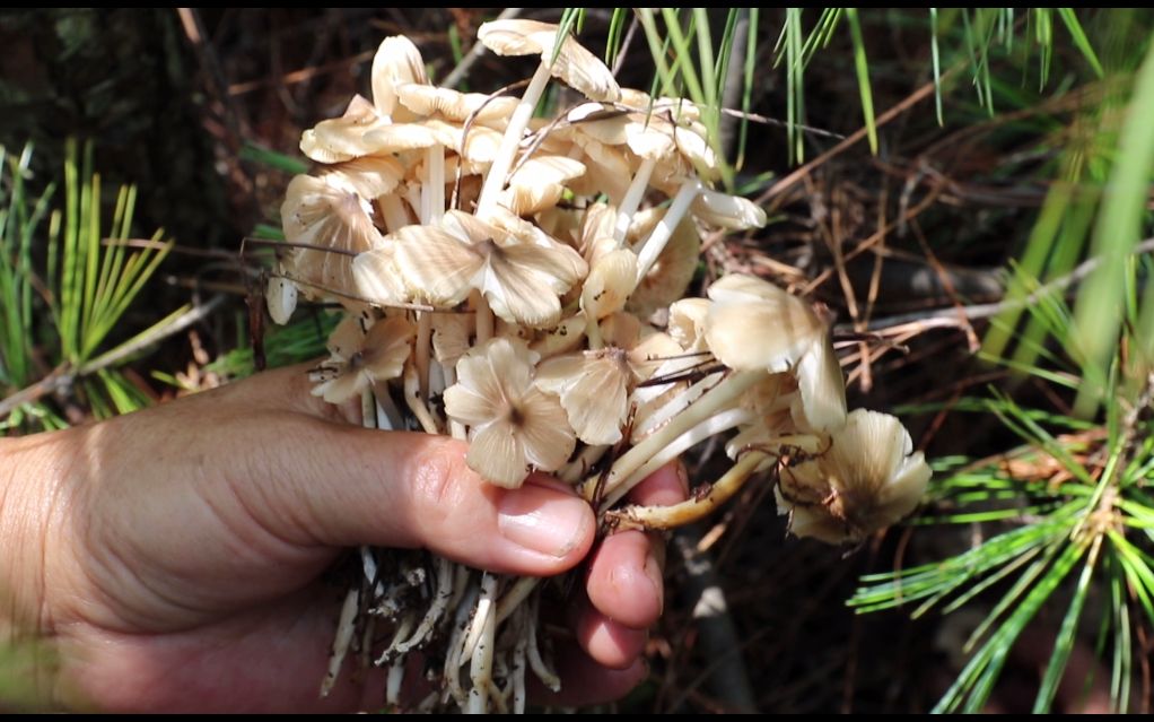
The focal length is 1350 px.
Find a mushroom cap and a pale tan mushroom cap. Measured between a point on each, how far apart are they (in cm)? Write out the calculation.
Mushroom cap: at (856, 480), depth ~ 28.6 cm
Pale tan mushroom cap: at (487, 268), depth ~ 27.0 cm
Offset across the image ~ 8.9 cm
Depth offset = 28.6 - 27.0 = 1.6 cm
Distance = sqrt(offset across the image**2 + depth offset**2) = sqrt(8.9**2 + 1.6**2) = 9.0 cm
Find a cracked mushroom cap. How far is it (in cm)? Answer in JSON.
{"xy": [778, 344], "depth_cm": 25.8}
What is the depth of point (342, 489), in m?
0.298
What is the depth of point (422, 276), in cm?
26.8
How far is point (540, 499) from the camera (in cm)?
29.2
